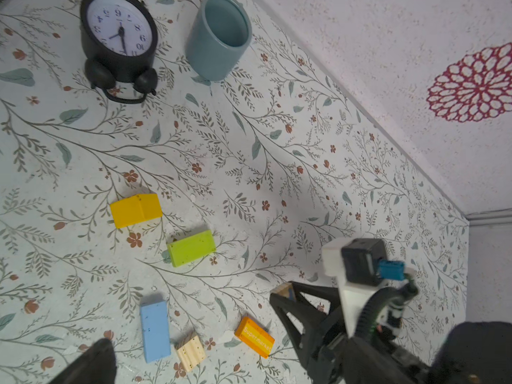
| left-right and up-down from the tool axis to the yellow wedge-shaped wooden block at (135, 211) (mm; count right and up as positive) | (-110, -38) |
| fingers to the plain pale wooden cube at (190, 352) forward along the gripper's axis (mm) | 138 |
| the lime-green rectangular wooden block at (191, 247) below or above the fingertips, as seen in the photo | above |
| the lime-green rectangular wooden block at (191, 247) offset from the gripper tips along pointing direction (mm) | 207 |
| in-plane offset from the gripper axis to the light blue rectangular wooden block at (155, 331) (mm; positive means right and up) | (-89, -158) |
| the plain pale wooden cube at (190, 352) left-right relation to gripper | left |
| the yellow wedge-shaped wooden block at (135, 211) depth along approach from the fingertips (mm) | 196 |
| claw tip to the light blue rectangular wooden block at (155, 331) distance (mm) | 228 |
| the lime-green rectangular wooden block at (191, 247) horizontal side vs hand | left |
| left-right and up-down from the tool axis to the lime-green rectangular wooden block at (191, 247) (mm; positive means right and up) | (-51, -93) |
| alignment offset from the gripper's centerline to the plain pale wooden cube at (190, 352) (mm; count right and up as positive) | (-50, -194) |
